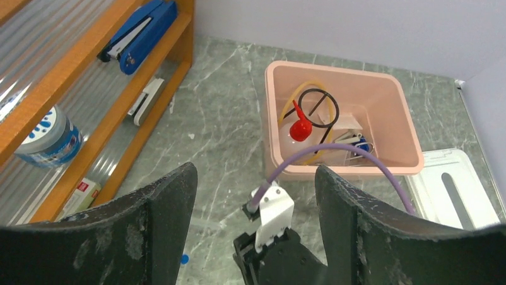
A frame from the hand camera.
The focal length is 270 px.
Q1. For alignment with the blue stapler, what lateral step should the arm take?
A1. 19.5cm left.

Q2. Advance the TCP 42cm along its approach direction: would it remain short of the blue stapler?
A2. Nope.

